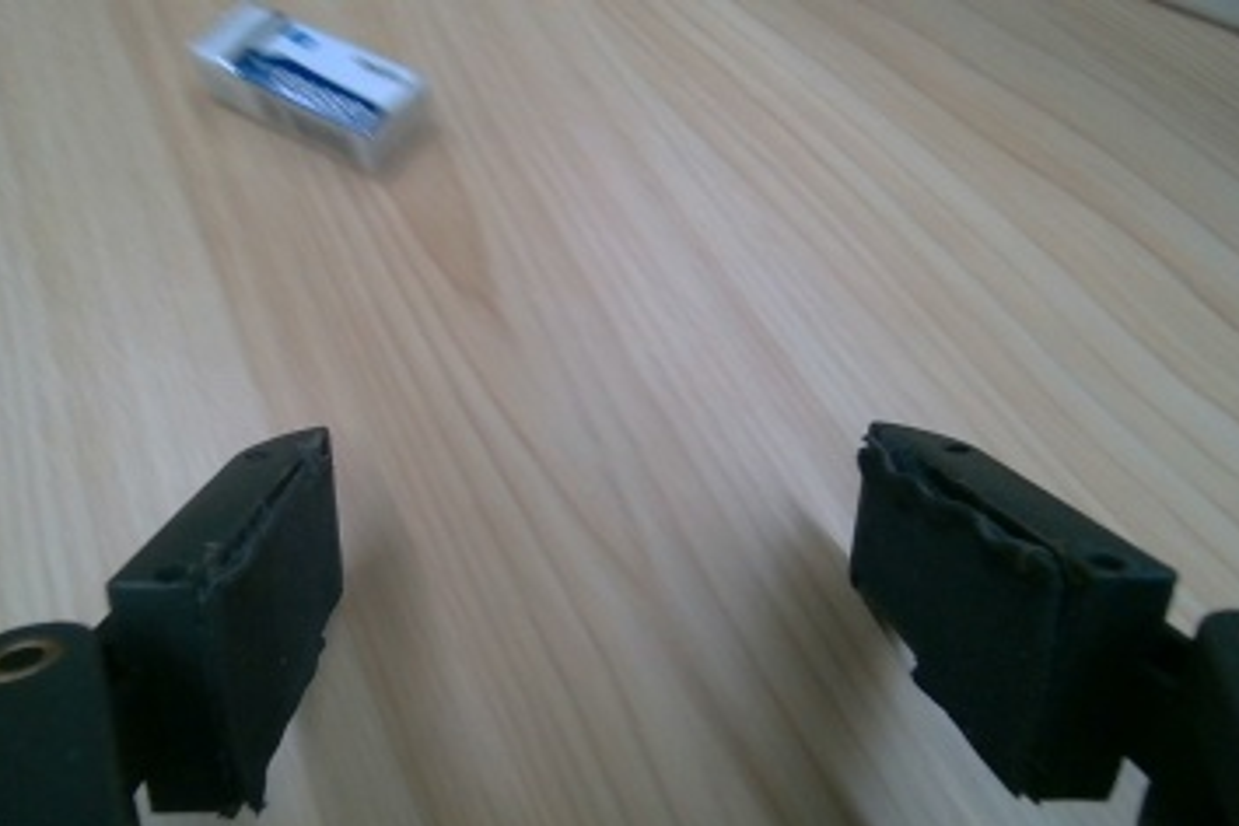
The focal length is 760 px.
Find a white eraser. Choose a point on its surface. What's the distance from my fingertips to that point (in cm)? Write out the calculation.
Where the fingertips would meet: pixel (593, 478), depth ~ 11.2 cm
White eraser: pixel (295, 78), depth ~ 14.0 cm
Forward = object depth - fingertip depth = 14.0 - 11.2 = 2.8 cm
Right of the fingertips ~ -5.3 cm
Down from the fingertips ~ -7.2 cm
Distance = sqrt(forward**2 + right**2 + down**2) = sqrt(2.8**2 + (-5.3)**2 + (-7.2)**2) = 9.4 cm
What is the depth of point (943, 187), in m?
0.137
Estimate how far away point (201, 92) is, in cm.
14.8
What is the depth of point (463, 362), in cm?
11.9
